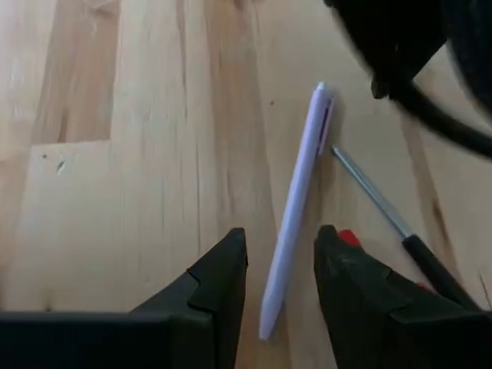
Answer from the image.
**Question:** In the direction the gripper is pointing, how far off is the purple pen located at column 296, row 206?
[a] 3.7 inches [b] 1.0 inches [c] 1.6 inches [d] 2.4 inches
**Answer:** [d]

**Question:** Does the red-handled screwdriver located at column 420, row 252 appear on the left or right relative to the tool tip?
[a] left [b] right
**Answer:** [b]

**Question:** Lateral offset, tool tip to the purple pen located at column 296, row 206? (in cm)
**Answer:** Right 1.2 centimetres.

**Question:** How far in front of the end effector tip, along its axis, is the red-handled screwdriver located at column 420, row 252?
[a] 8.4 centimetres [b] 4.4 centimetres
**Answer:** [b]

